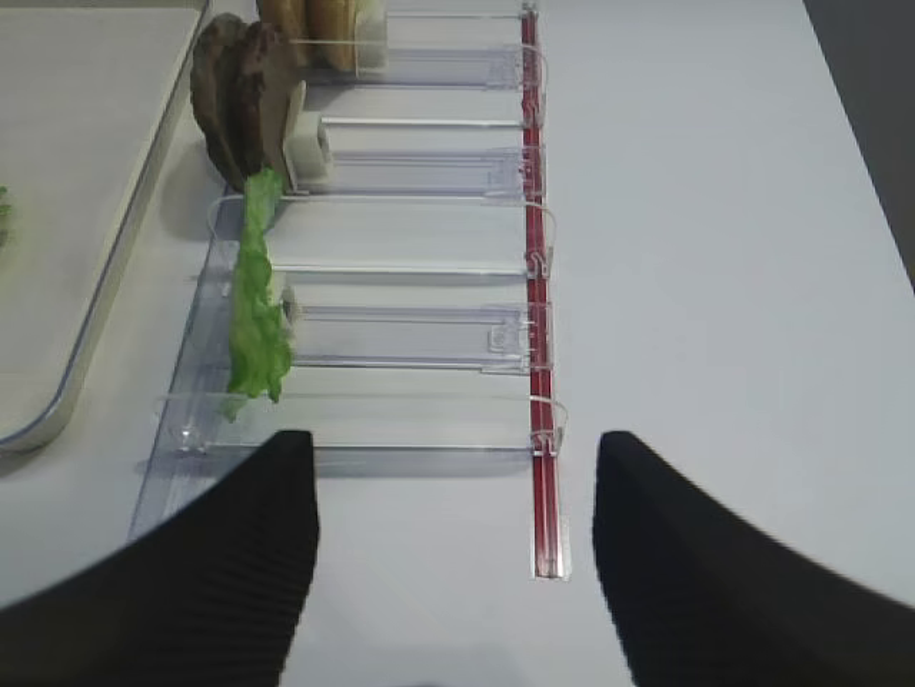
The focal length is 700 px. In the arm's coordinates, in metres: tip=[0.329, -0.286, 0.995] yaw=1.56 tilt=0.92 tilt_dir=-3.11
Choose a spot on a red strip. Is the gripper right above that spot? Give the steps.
Red strip: pixel (548, 528)
Spot straight below the gripper: (477, 625)
Gap right in the image: about 0.033 m
Gap up in the image: about 0.039 m
Image right, in the arm's axes = (cos(yaw), sin(yaw)) = (cos(1.56), sin(1.56)) = (0.011, 1.000)
Image up, in the arm's axes = (-sin(yaw), cos(yaw)) = (-1.000, 0.011)
Move = gap right * image right + gap up * image up = 0.033 * (0.011, 1.000) + 0.039 * (-1.000, 0.011) = (-0.039, 0.033) m
New position = tip + move = (0.329, -0.286) + (-0.039, 0.033) = (0.290, -0.253) m
Length of the move = sqrt((-0.039)^2 + 0.033^2) = 0.051 m
Lined up (within 0.02 m)? 0.051 >= 0.02, so no
